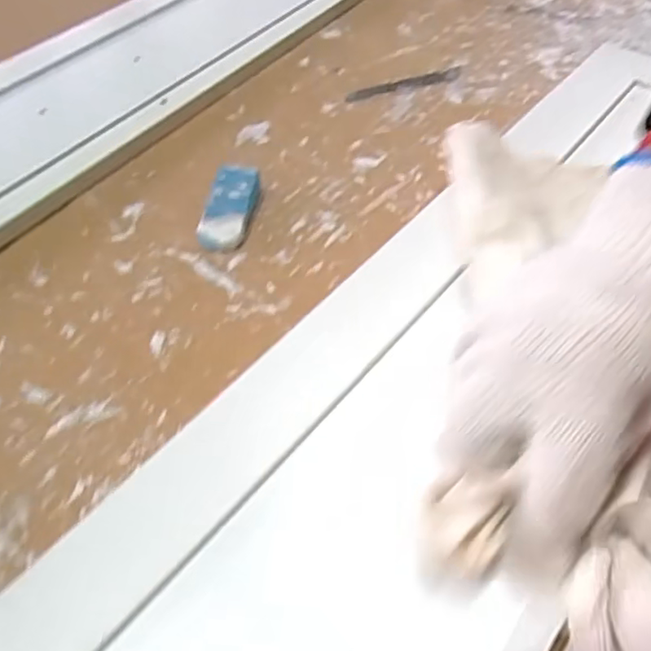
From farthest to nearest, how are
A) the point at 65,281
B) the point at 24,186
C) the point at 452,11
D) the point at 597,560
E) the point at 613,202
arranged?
1. the point at 452,11
2. the point at 24,186
3. the point at 65,281
4. the point at 613,202
5. the point at 597,560

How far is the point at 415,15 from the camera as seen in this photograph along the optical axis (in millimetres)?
557

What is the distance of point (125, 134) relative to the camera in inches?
16.89

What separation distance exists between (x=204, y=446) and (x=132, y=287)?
0.404 feet

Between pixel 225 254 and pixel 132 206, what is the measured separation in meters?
0.078

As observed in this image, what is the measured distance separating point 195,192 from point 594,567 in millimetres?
299

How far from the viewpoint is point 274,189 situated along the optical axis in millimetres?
393

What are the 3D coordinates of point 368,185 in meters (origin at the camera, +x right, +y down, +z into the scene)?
(0.027, -0.086, 0.390)

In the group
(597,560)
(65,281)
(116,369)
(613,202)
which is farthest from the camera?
(65,281)

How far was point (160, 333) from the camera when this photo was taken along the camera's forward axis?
314mm

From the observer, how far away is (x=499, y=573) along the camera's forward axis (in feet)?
0.704

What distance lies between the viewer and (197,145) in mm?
425

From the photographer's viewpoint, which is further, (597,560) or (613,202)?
(613,202)

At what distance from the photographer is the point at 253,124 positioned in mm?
443

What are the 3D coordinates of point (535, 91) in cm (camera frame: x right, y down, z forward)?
(15.3, -17.0, 45.6)

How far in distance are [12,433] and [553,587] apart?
225mm

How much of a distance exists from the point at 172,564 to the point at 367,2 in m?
0.533

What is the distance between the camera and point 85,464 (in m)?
0.267

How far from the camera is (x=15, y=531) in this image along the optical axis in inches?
9.76

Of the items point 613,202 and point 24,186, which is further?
point 24,186

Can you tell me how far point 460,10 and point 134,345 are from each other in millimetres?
436

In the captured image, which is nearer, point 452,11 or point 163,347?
point 163,347

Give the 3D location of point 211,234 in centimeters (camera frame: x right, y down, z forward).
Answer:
(-6.3, -5.1, 35.2)
